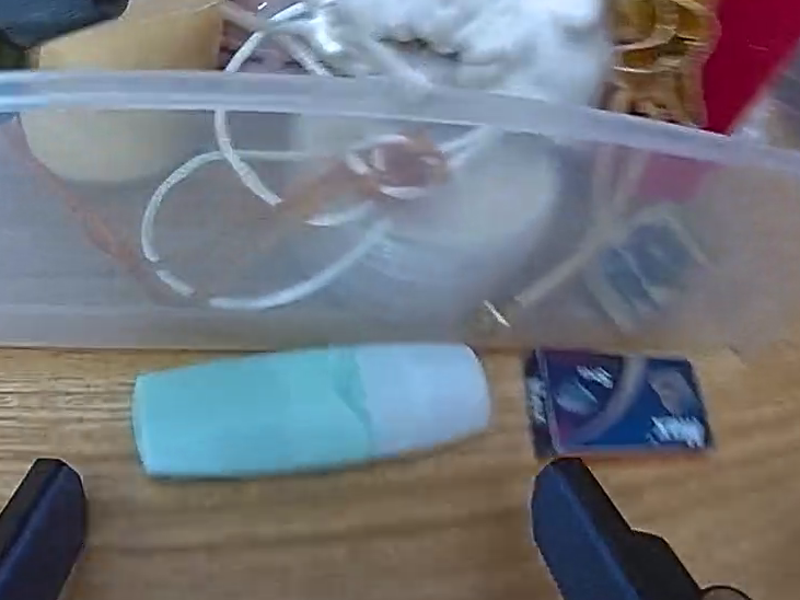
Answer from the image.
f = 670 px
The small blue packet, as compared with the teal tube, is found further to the right in the image.
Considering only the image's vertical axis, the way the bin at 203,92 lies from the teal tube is up.
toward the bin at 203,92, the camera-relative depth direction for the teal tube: closer
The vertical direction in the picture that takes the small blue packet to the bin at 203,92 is up.
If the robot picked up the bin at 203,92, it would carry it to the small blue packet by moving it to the right in the frame.
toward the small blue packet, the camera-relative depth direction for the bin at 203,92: farther
